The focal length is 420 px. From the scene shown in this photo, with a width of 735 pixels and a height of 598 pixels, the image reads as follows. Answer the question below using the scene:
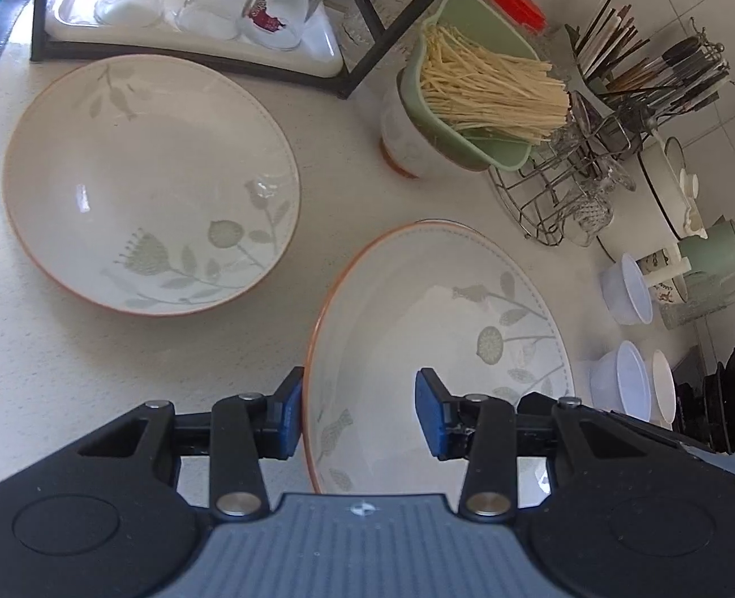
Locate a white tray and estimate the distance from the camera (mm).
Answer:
(170,13), 275 mm

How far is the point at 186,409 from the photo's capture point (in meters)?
0.210

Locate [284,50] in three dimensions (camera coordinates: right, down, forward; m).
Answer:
(-0.077, -0.229, 0.342)

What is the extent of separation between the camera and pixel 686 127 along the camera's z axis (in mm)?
864

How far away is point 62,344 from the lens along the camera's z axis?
0.594 ft

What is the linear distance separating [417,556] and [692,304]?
976mm

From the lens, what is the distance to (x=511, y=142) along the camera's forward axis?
1.149ft

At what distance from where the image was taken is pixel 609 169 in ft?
1.443

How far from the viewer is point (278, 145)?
0.887 ft

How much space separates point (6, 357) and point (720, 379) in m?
1.127

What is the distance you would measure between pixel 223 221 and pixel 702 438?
1.039m

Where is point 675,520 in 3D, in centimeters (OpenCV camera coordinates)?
(4.9, 3.6, 4.7)

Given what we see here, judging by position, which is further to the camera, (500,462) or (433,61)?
(433,61)

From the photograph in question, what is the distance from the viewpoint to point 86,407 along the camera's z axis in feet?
0.588

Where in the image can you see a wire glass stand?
(563,178)

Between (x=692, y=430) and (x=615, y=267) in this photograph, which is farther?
(x=692, y=430)

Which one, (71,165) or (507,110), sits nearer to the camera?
(71,165)

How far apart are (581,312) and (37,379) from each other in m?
0.572

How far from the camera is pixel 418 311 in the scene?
206 mm
